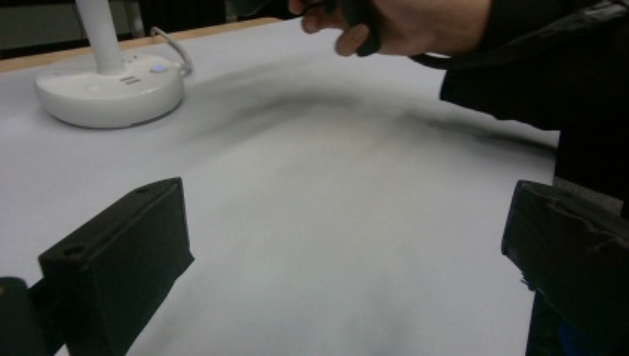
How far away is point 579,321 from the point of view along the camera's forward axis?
0.064 meters

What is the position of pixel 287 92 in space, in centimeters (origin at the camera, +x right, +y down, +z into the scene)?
(-3.2, -9.9, 37.3)

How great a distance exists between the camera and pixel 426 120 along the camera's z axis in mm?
353

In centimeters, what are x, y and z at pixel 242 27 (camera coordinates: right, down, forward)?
(-13.1, -27.3, 58.1)

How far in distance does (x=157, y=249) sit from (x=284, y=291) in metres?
0.106

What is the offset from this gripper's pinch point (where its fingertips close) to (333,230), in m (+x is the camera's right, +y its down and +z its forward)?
(0.002, 0.027, 0.098)

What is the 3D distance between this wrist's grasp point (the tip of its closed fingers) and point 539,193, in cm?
5.8

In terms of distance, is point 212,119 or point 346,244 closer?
point 346,244

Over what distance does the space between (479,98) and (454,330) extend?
210mm

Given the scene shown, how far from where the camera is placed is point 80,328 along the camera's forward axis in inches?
2.41

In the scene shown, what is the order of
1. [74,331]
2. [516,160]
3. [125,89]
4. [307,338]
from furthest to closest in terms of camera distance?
[516,160]
[125,89]
[307,338]
[74,331]

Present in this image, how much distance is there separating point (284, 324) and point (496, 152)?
26.8 centimetres

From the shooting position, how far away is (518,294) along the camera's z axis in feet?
0.610

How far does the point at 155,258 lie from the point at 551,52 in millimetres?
308

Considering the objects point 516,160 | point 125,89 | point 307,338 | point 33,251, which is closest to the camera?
point 307,338

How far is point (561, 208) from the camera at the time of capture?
2.72 inches

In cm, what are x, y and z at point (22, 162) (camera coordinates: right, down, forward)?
(-21.2, -1.2, 23.2)

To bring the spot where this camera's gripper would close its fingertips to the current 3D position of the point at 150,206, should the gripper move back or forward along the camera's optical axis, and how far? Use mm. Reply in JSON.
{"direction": "back", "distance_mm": 38}

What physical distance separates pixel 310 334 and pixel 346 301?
1.04 inches

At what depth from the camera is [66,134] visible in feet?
0.868

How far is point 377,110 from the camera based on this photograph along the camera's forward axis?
14.27 inches

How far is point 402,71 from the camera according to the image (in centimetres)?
47.1

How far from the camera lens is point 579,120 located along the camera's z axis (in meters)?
0.264

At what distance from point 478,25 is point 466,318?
217 millimetres

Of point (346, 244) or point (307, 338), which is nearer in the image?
point (307, 338)

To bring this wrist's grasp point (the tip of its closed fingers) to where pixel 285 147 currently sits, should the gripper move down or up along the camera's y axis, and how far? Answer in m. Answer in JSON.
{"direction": "up", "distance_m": 0.034}

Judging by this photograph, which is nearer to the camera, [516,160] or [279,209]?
[279,209]
